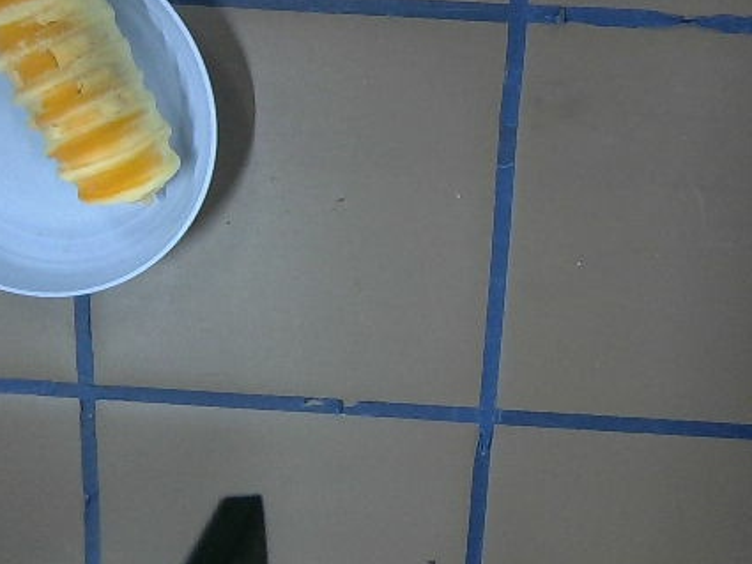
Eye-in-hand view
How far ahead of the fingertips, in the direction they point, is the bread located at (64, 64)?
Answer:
25.9 centimeters
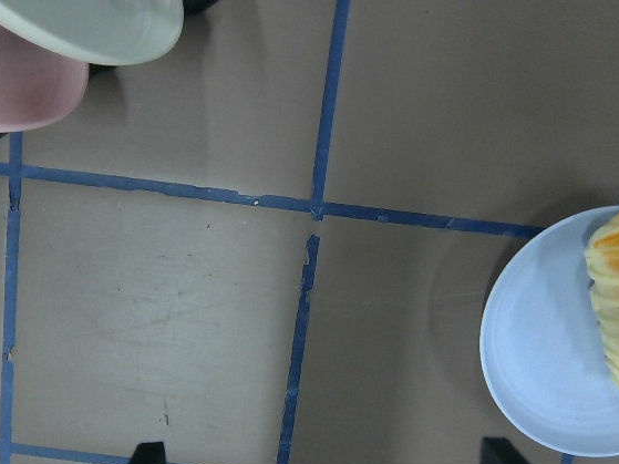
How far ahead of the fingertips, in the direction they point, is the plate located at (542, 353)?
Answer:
25.5 centimeters
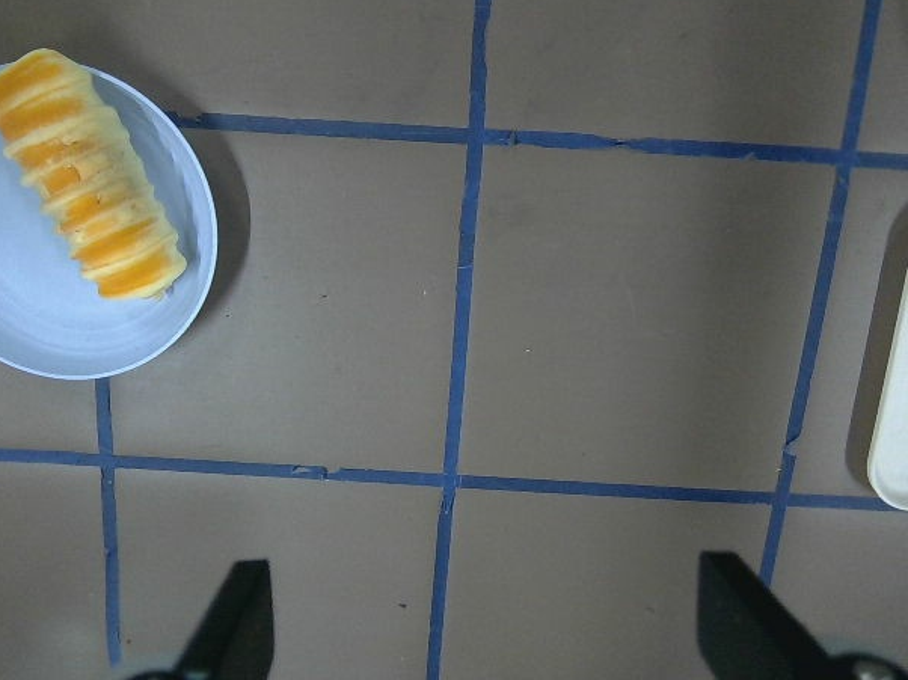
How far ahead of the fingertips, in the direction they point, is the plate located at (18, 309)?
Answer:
31.4 centimeters
